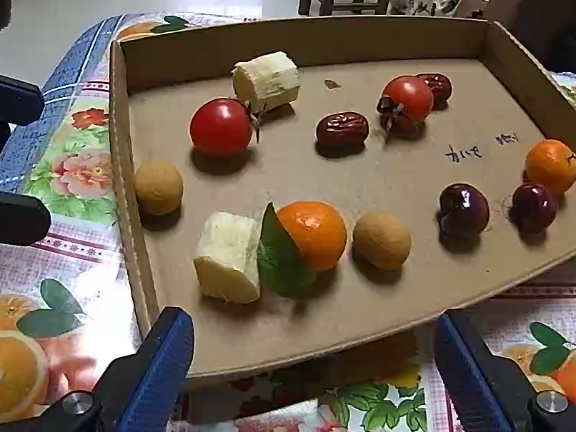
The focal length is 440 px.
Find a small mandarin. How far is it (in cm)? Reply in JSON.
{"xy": [550, 166], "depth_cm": 24.4}
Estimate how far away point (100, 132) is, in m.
0.238
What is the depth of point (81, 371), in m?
0.154
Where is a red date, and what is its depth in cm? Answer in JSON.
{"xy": [437, 86], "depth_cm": 28.4}
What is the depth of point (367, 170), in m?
0.248
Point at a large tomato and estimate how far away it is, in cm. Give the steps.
Pixel: (221, 127)
Edges: (189, 127), (252, 127)
Apparent size = 252 − 189 = 63 px
Actual size ≈ 3.3 cm
Distance = focal length × actual size ÷ apparent size = 440 × 3.3 ÷ 63 = 23.0 cm
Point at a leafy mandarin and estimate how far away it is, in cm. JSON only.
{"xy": [314, 233], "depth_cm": 18.0}
